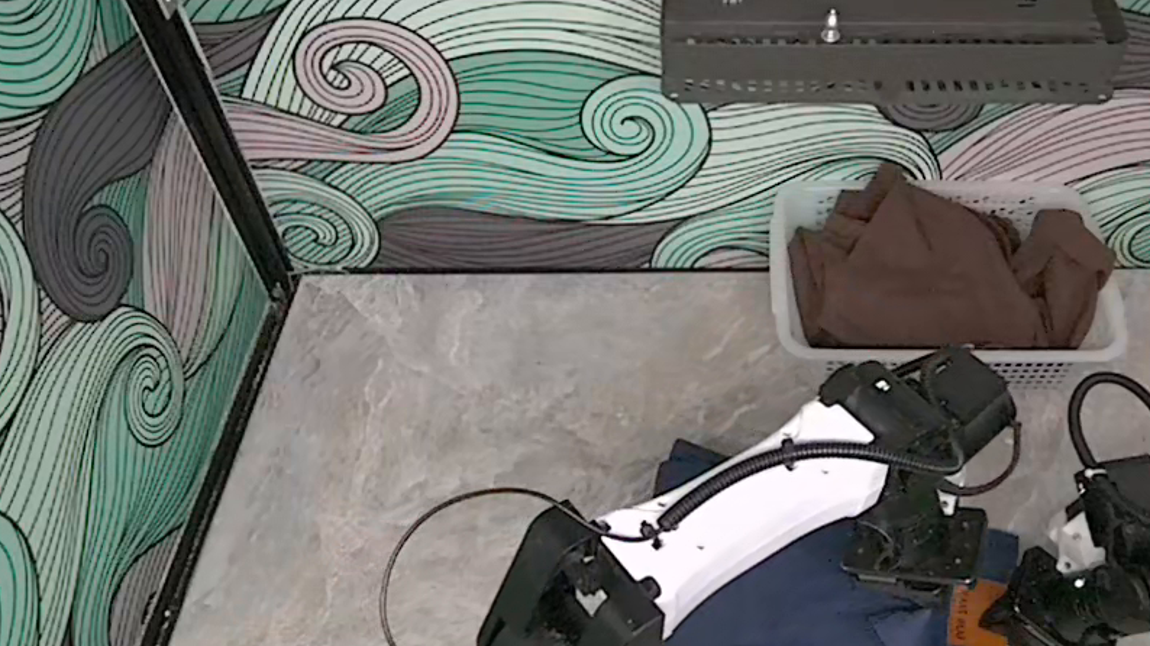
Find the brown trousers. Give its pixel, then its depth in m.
(897, 261), 1.135 m
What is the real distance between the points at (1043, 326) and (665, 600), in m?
0.686
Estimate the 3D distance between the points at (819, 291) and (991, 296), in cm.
18.2
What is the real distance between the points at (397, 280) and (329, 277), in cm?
9.0
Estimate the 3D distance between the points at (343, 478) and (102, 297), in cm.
27.3
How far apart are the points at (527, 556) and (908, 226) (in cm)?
70.5
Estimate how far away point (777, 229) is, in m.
1.159
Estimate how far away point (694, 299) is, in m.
1.233
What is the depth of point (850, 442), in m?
0.635
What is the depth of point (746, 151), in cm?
116.8
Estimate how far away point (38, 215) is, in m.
0.864
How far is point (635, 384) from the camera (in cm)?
114.6
